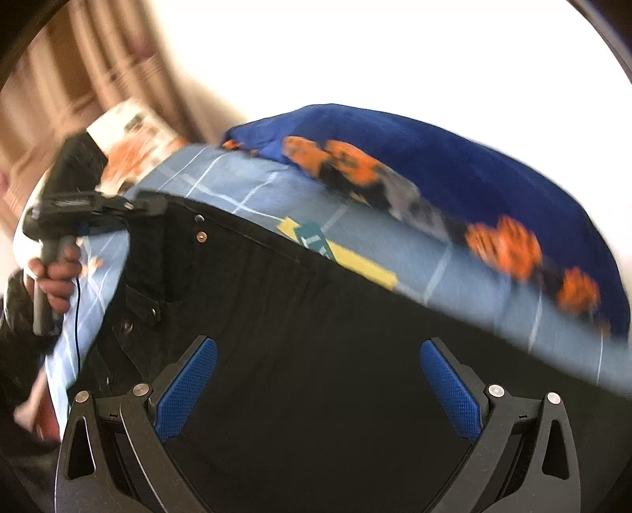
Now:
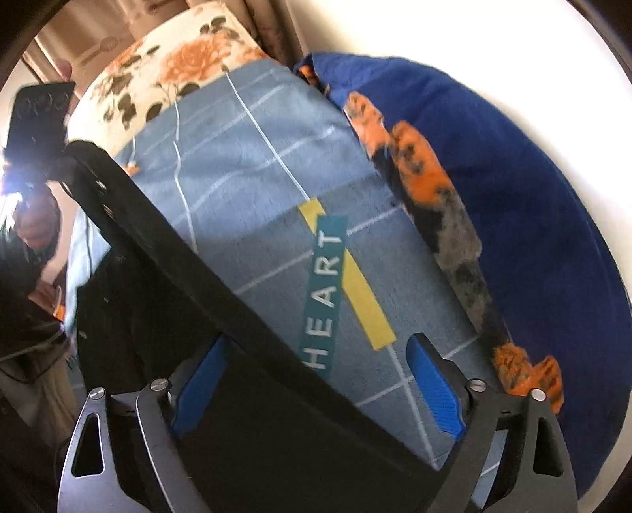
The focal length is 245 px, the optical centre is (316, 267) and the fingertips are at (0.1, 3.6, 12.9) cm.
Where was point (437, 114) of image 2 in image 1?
[350, 126]
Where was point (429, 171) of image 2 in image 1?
[362, 162]
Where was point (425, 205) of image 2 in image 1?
[370, 184]
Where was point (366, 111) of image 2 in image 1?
[302, 145]
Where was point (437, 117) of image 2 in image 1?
[351, 128]
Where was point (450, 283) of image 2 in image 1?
[410, 222]
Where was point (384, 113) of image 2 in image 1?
[315, 140]
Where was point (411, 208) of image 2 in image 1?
[360, 191]
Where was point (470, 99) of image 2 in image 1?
[366, 113]
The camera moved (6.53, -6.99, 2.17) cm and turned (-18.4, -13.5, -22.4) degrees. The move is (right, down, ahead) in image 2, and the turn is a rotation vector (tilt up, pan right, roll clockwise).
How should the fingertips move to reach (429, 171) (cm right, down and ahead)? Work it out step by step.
Match in image 1: (362, 162)
Lens distortion: significant, but it mostly cancels in the depth
With the camera's turn undone = (362, 162) rotated by (18.4, 13.5, 22.4) degrees = (513, 83)
Parallax in y = 83 - 171 = -88 px
Pixels from centre = 83 - 267 = -184 px
Depth = (focal length × move down - pixels from centre × move ahead) / parallax = (245 × (-6.99) - (-184) × 2.17) / (-88) = (-1712.55 - (-399.28)) / (-88) = -1313.27 / (-88) = 14.9 cm
Right of the camera ≈ 7.9 cm
Down from the camera ≈ -6.7 cm
From the fingertips = (right, down, depth) - fingertips = (7.9, -6.7, 14.9) - (0.1, 3.6, 12.9) = (7.8, -10.3, 2.0) cm
Between the fingers? no
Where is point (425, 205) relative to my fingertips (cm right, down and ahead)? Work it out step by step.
Match in image 1: (370, 184)
Lens distortion: small
With the camera's turn undone = (370, 184) rotated by (18.4, 13.5, 22.4) degrees = (506, 118)
Parallax in y = 118 - 205 = -87 px
Pixels from centre = 118 - 267 = -149 px
Depth = (focal length × move down - pixels from centre × move ahead) / parallax = (245 × (-6.99) - (-149) × 2.17) / (-87) = (-1712.55 - (-323.33)) / (-87) = -1389.22 / (-87) = 16.0 cm
Right of the camera ≈ 7.8 cm
Down from the camera ≈ -4.5 cm
From the fingertips = (right, down, depth) - fingertips = (7.8, -4.5, 16.0) - (0.1, 3.6, 12.9) = (7.7, -8.1, 3.1) cm
Between the fingers? no
